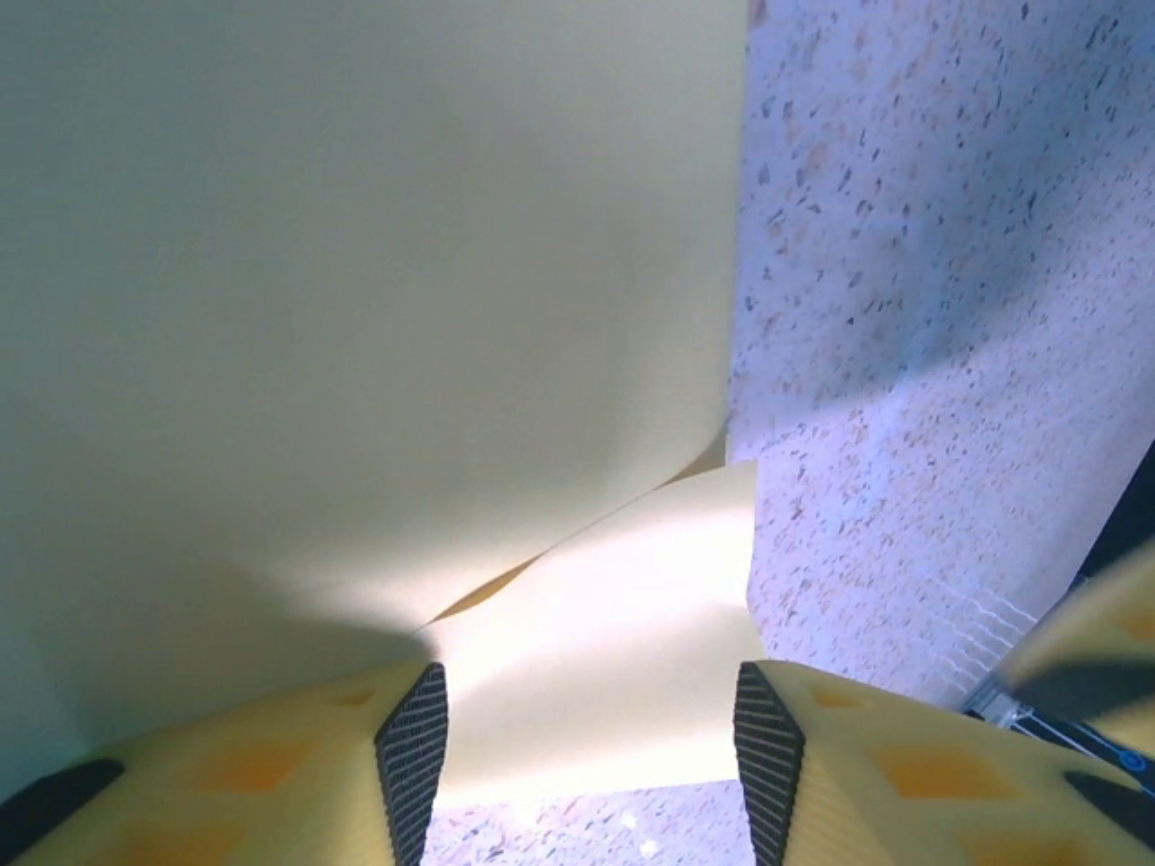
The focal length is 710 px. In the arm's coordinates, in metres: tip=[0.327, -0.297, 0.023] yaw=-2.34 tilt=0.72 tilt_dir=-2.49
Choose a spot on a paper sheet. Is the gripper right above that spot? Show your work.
Paper sheet: at (591, 677)
Going straight down, the gripper lands at: (531, 636)
Gap right in the image ≈ 0.010 m
Gap up in the image ≈ -0.016 m
Image right, in the arm's axes = (cos(yaw), sin(yaw)) = (cos(-2.34), sin(-2.34)) = (-0.696, -0.718)
Image up, in the arm's axes = (-sin(yaw), cos(yaw)) = (0.718, -0.696)
Move = gap right × image right + gap up × image up = 0.010 × (-0.696, -0.718) + (-0.016) × (0.718, -0.696) = (-0.018, 0.004) m
New position = tip + move = (0.327, -0.297) + (-0.018, 0.004) = (0.309, -0.293) m
Distance to move = √((-0.018)² + 0.004²) = 0.018 m
Lined up (within 0.02 m)? 0.018 < 0.02, so yes
